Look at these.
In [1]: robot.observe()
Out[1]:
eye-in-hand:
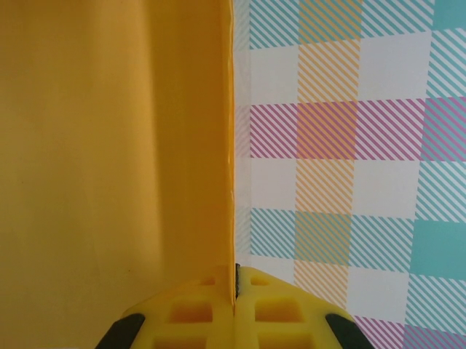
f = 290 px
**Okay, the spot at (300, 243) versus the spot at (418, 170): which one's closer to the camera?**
the spot at (418, 170)

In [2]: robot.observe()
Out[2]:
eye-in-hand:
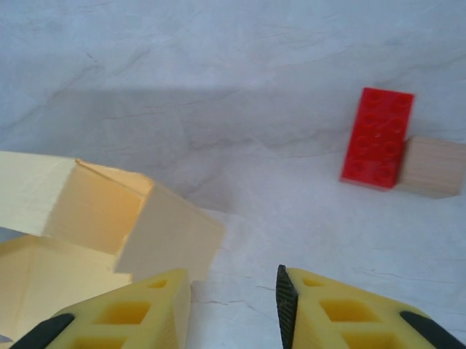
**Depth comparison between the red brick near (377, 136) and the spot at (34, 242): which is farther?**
the spot at (34, 242)

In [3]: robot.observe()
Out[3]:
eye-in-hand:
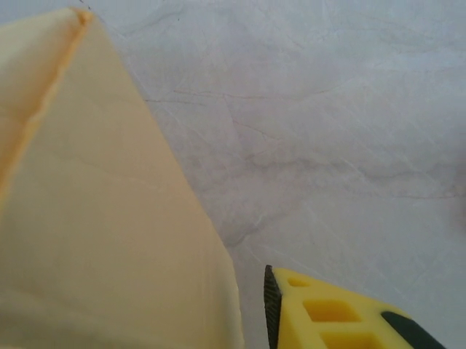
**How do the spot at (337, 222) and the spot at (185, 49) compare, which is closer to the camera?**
the spot at (337, 222)

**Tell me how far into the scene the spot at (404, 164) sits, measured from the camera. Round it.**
about 15 centimeters

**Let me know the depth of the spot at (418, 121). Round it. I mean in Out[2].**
about 20 centimeters

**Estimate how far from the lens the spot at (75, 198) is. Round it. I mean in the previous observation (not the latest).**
about 13 centimeters

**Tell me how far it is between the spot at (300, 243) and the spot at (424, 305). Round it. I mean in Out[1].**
about 21 centimeters

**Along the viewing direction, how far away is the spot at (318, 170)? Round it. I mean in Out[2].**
about 21 centimeters

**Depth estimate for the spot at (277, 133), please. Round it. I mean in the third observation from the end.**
about 47 centimeters

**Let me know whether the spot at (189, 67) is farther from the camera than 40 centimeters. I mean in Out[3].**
nope

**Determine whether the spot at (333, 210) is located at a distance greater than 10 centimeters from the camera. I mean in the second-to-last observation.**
yep

